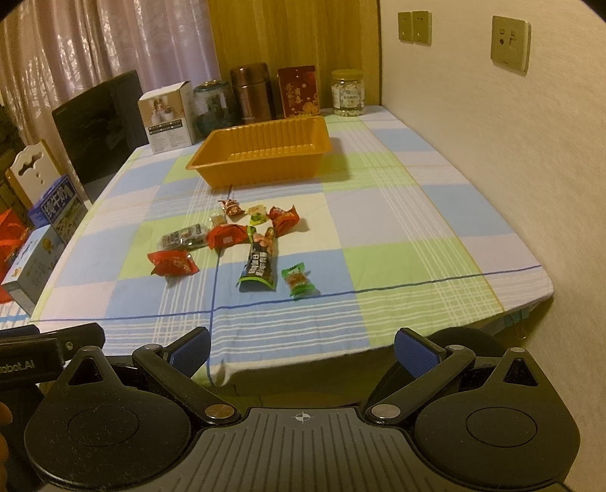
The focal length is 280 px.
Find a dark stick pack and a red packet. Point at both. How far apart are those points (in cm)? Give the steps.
Dark stick pack: pixel (260, 271), depth ~ 33.9 cm
Red packet: pixel (172, 262), depth ~ 35.6 cm
Gap in the image plane ~ 12.5 cm
Depth gap = 35.6 - 33.9 = 1.7 cm
Distance = sqrt(gap in the image plane**2 + depth gap**2) = sqrt(12.5**2 + 1.7**2) = 12.6 cm
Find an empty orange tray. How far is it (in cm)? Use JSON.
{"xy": [261, 168], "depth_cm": 49.1}
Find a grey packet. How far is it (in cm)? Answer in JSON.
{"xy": [181, 238], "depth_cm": 39.9}
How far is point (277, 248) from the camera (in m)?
0.391
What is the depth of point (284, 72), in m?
0.647
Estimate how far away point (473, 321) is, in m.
0.274
